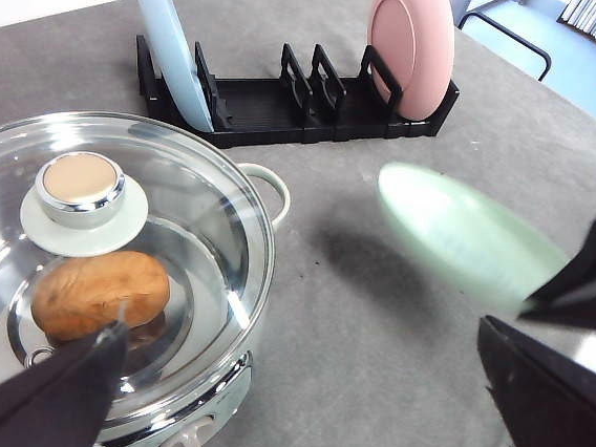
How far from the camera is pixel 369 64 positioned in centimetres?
69.0

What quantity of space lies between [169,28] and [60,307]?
27.1 centimetres

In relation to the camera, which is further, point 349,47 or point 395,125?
point 349,47

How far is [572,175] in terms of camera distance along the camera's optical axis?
0.717m

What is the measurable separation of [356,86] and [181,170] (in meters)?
0.405

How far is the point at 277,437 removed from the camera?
399mm

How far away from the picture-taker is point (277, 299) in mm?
478

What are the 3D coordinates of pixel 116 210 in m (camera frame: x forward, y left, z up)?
(0.289, 0.108, 0.008)

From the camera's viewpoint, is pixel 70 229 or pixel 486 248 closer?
pixel 70 229

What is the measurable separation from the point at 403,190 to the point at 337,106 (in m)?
0.219

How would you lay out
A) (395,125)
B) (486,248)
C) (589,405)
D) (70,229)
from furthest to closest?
1. (395,125)
2. (486,248)
3. (70,229)
4. (589,405)

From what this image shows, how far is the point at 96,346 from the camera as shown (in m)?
0.099

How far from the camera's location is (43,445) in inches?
3.17

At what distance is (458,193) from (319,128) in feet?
0.742

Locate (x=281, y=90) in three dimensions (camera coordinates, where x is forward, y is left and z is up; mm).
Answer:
(685, 23, 192)

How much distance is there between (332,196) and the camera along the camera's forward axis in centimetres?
58.5

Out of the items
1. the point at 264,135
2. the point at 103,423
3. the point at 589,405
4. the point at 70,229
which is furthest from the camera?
the point at 264,135

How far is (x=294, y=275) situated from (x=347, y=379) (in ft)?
0.388

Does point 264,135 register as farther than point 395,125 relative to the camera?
No

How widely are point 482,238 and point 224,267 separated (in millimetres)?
240

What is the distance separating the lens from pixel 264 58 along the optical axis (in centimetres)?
74.8

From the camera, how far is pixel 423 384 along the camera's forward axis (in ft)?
1.485

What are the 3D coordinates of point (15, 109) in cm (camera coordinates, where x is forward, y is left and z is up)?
(56.7, 33.0, 13.3)
